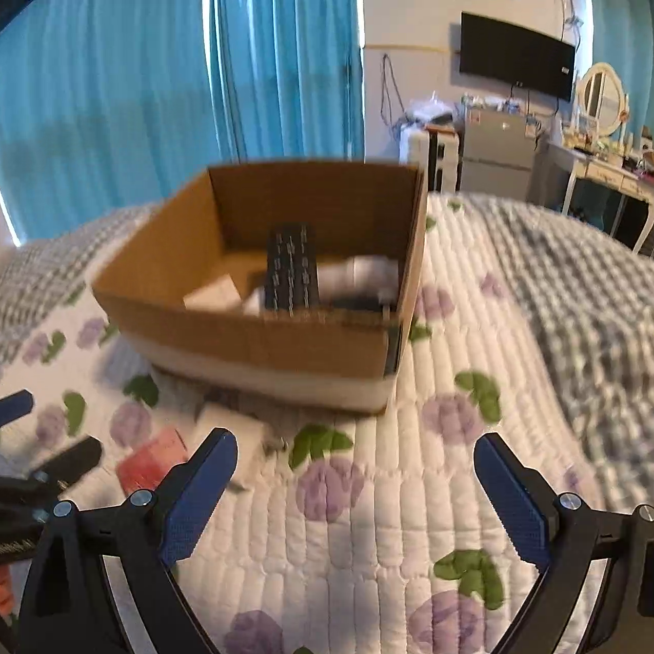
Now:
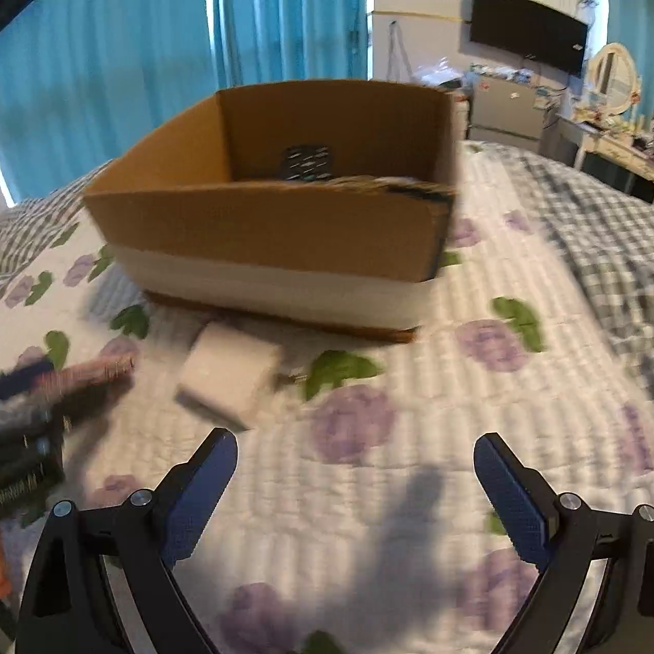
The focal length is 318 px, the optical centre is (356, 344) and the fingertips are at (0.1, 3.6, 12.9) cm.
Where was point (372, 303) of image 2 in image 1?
[342, 393]
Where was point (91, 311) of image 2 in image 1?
[103, 374]
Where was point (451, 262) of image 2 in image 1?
[422, 336]
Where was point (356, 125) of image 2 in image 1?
[337, 206]
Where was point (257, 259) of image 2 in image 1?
[245, 361]
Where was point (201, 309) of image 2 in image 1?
[203, 384]
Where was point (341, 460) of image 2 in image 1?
[320, 518]
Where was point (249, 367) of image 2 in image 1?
[244, 438]
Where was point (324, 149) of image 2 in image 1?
[306, 233]
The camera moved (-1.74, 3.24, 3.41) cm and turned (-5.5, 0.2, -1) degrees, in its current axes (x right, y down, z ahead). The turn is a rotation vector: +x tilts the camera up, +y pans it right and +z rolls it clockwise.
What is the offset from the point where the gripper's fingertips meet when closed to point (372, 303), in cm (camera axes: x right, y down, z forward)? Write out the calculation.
In image 1: (342, 393)
Lens distortion: small
With the camera's turn undone = (342, 393) rotated by (5.5, -0.2, 1) degrees = (340, 362)
Parallax in y = 362 - 303 = 59 px
Pixels from centre = 362 - 344 = 18 px
Depth = (focal length · move down - pixels from centre · move ahead) / parallax = (318 · 3.24 - 18 · 3.41) / 59 = (1030.32 - 61.38) / 59 = 968.94 / 59 = 16.4 cm
Right of the camera = (x - centre x) · depth / focal length = (372 - 356) · 16.4 / 318 = 0.8 cm
Down from the camera = (y - centre y) · depth / focal length = (303 - 344) · 16.4 / 318 = -2.1 cm
From the fingertips = (right, down, depth) - fingertips = (0.8, -2.1, 16.4) - (0.1, 3.6, 12.9) = (0.7, -5.7, 3.5) cm
Between the fingers? no
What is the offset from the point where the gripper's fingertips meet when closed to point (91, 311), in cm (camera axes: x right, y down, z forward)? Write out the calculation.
In image 1: (103, 374)
Lens distortion: too large to triangulate
Depth by eye ≈ 20.6 cm
Right of the camera ≈ -23.5 cm
Down from the camera ≈ -3.0 cm
From the fingertips = (right, down, depth) - fingertips = (-23.5, -3.0, 20.6) - (0.1, 3.6, 12.9) = (-23.6, -6.6, 7.7) cm
Between the fingers? no
